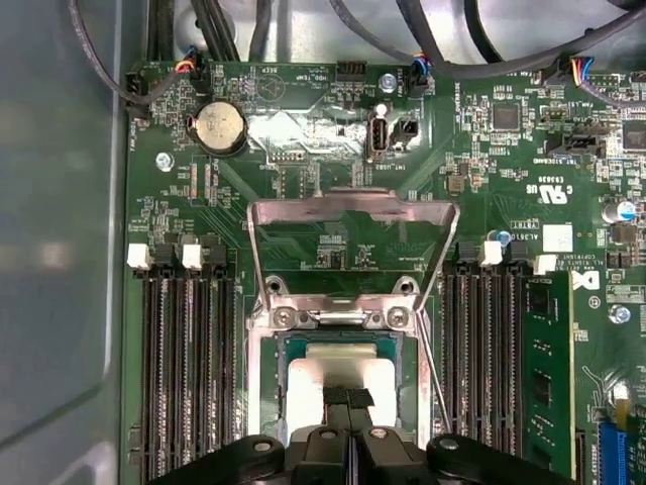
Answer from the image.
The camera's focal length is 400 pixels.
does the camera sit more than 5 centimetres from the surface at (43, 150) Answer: yes
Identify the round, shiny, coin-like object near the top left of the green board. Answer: It is a coin cell battery.
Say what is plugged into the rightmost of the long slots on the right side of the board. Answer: A green memory module is plugged into that slot.
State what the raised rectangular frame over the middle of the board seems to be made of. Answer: It seems to be made of shiny metal.
